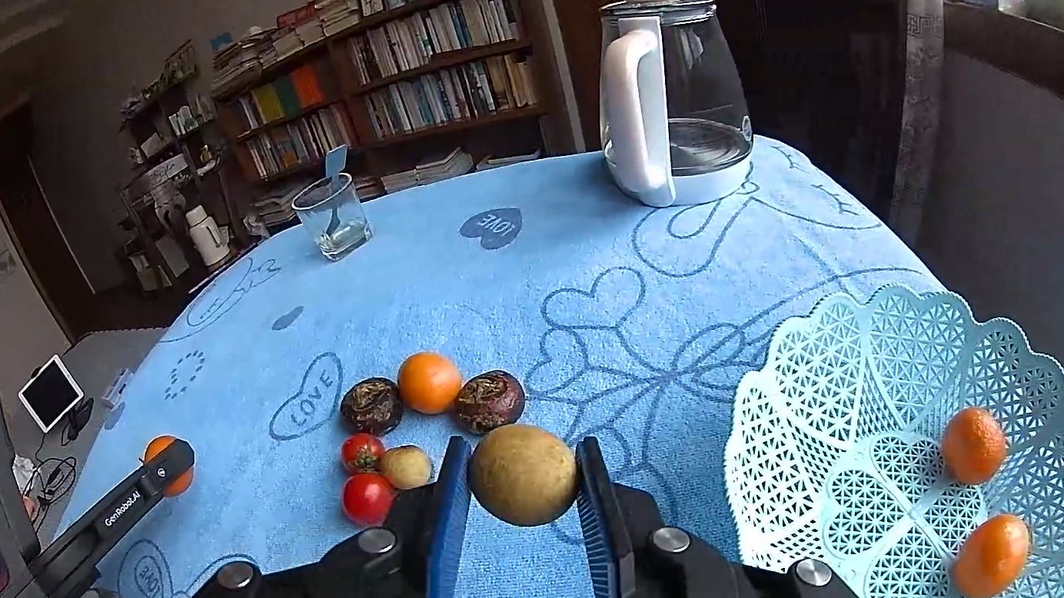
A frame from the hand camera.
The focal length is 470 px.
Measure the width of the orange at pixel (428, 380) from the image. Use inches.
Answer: Roughly 1.5 in.
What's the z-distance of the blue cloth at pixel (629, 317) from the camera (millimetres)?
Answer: The depth is 301 mm.
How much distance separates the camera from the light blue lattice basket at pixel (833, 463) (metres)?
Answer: Somewhere near 0.190 m.
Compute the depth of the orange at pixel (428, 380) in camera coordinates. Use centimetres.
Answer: I'd estimate 26.9 cm.
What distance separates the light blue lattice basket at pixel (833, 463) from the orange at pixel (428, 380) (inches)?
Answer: Best guess: 8.9 in.
